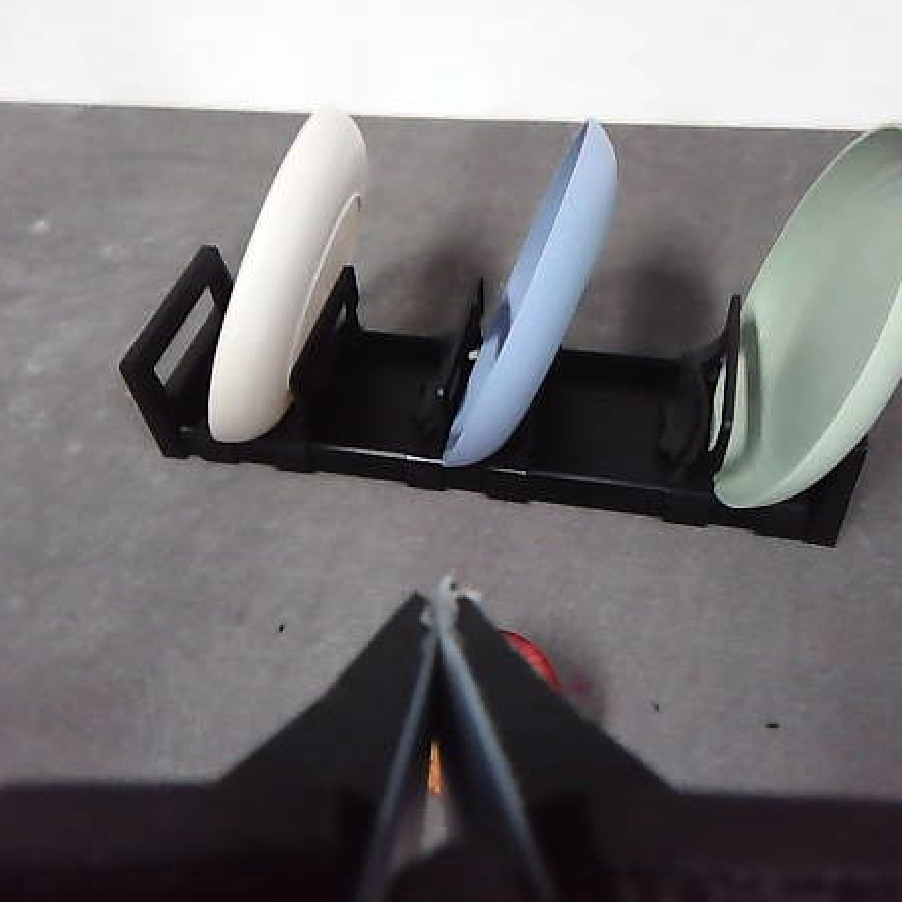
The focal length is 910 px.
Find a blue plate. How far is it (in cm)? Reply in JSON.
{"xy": [565, 237], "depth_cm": 40.3}
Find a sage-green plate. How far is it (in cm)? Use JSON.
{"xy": [844, 288], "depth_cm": 48.0}
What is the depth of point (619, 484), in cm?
50.2
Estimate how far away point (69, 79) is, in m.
0.882
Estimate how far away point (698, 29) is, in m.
0.711
